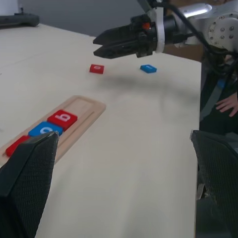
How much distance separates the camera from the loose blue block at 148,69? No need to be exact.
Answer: 44 cm
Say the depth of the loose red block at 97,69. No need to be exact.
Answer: 39 cm
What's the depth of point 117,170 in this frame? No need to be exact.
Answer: 20 cm
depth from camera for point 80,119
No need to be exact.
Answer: 26 cm
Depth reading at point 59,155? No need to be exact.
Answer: 20 cm
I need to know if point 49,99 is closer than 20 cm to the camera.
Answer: no
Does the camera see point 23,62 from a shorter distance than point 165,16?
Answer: no
